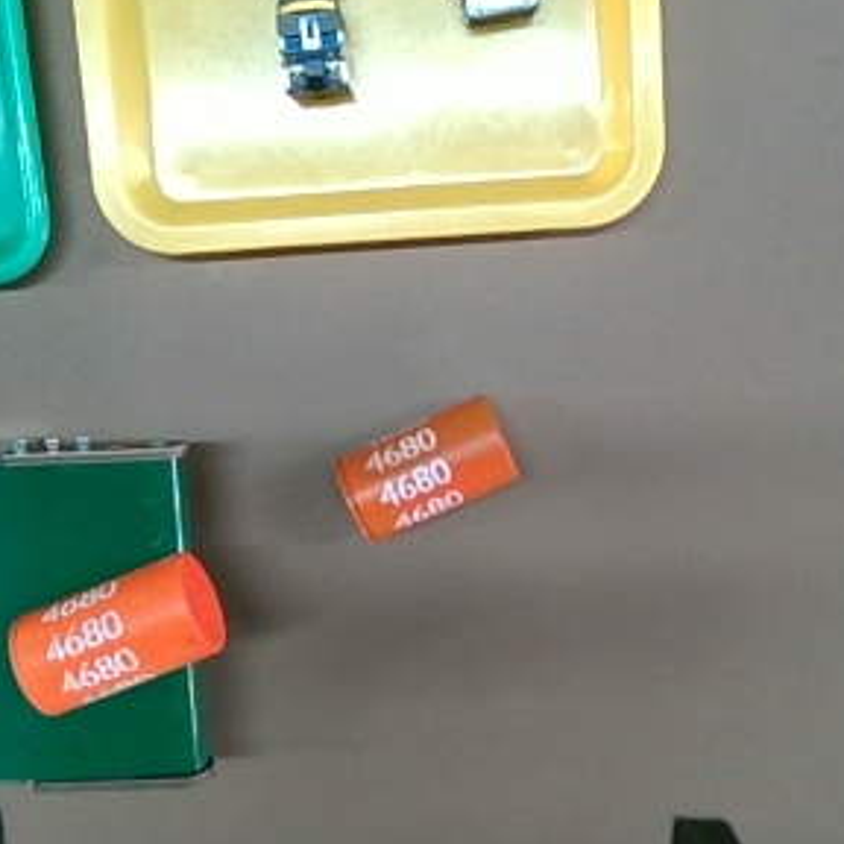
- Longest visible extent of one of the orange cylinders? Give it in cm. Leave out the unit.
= 9.5
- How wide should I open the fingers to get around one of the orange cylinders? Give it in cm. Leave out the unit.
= 4.5
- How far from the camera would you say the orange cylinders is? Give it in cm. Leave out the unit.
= 48.8
